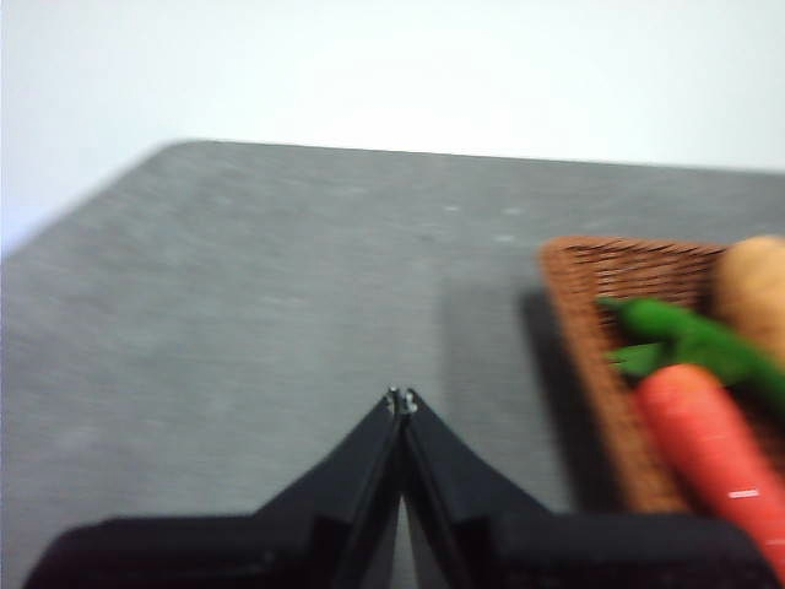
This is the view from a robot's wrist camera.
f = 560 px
From the end effector fingertips to the carrot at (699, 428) it is 19.6 cm.
Projected onto the approach axis, the distance from the fingertips to the wicker basket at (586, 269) comes to 25.5 cm.
The forward offset of the green pepper at (688, 338) from the gripper's fingertips along the approach axis is 19.7 cm.
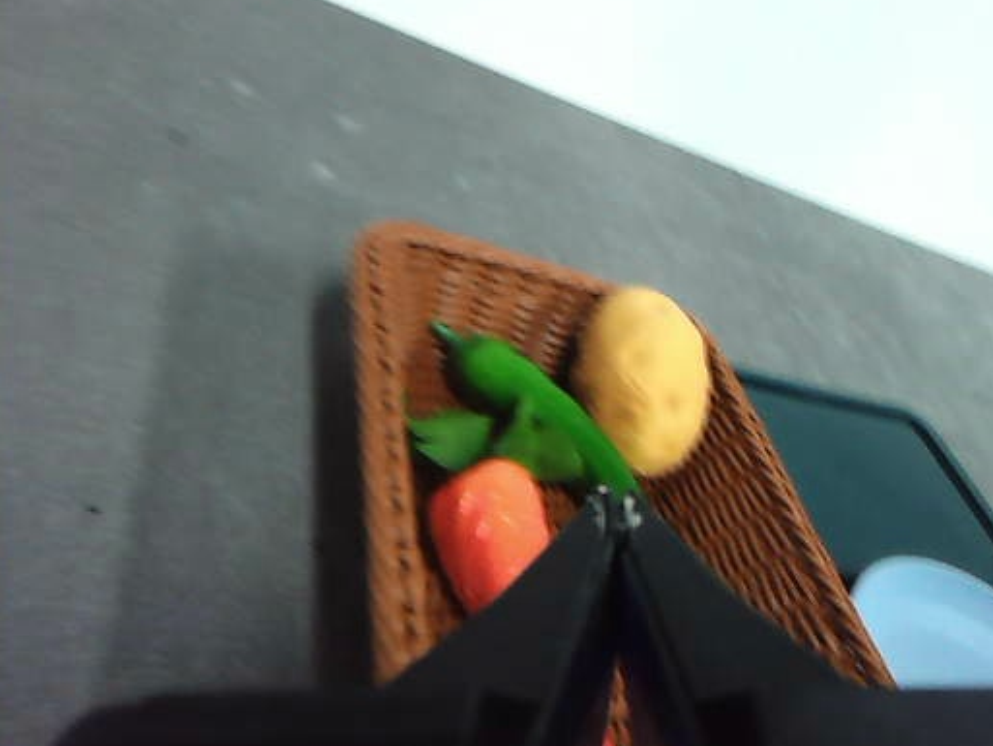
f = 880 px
From the end effector fingertips to the green pepper it is 27.1 cm.
Projected onto the approach axis, the distance from the fingertips to the wicker basket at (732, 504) comes to 24.2 cm.
The forward offset of the plate at (943, 630) from the gripper's fingertips along the approach axis is 28.3 cm.
